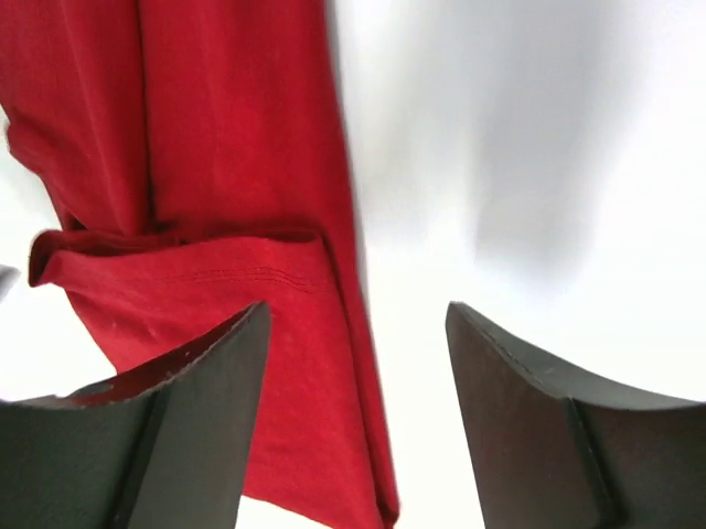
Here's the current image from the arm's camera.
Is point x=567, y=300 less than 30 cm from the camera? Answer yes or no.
yes

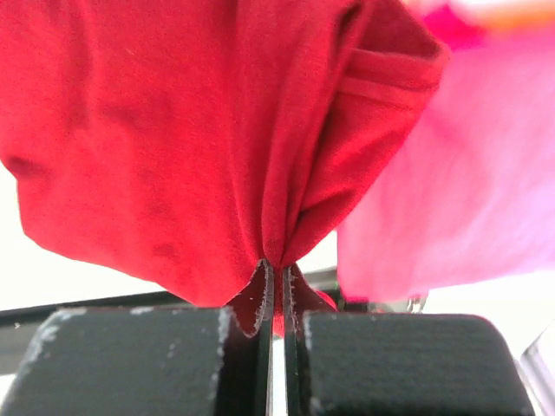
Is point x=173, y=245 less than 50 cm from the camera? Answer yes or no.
yes

